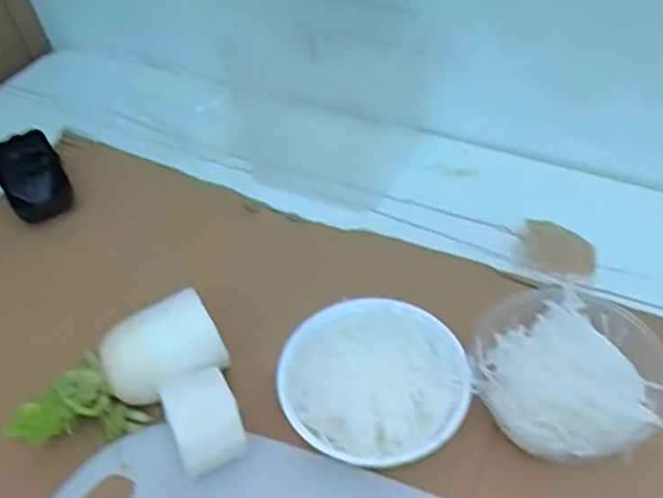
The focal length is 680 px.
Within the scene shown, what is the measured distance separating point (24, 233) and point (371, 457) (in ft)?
1.194

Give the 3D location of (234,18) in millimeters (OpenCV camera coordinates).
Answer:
(-111, -264, 781)

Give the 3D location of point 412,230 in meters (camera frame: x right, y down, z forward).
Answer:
(0.068, -0.015, 0.580)

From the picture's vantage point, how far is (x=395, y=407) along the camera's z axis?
1.294ft

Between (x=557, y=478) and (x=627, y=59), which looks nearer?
(x=557, y=478)

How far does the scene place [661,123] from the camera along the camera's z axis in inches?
23.41

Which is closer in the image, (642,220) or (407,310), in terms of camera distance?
(407,310)

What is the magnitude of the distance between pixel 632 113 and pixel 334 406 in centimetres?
39.4

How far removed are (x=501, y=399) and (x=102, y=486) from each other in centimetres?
25.0

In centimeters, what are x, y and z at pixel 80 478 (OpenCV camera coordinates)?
(-15.4, 14.1, 42.0)

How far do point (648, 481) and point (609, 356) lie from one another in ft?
0.273

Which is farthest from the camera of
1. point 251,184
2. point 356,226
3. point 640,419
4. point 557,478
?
point 251,184

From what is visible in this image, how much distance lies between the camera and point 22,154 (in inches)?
24.19

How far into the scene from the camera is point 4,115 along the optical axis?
727mm

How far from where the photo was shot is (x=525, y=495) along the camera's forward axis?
15.81 inches

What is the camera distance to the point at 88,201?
0.590m

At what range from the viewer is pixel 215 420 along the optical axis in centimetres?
40.0

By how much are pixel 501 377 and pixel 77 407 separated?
26.0 cm

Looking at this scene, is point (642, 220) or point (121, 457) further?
point (642, 220)

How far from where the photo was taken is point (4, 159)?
611mm

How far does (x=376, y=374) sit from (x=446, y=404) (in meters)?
0.043

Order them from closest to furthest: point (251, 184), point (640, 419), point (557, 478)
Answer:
point (640, 419) → point (557, 478) → point (251, 184)

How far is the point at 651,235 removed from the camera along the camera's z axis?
595 millimetres
